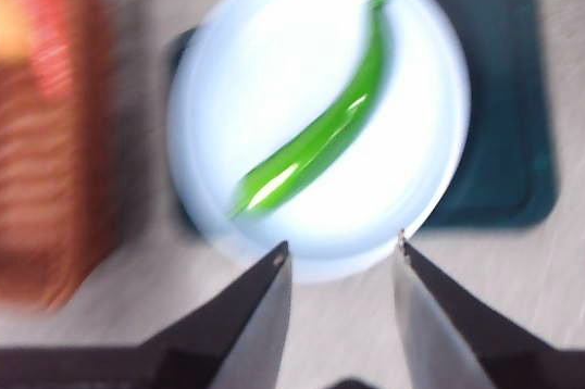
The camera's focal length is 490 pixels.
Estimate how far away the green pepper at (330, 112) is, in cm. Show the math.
Actual span ≈ 13.9 cm
Edges: (258, 215), (386, 35)
Span in pixels = √((386 - 258)² + (215 - 35)²) = 221 px
Depth = focal length × actual span / span in pixels = 490 × 13.9 / 221 = 30.8 cm
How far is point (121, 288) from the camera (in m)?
0.397
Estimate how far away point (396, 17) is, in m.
0.293
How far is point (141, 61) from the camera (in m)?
0.400
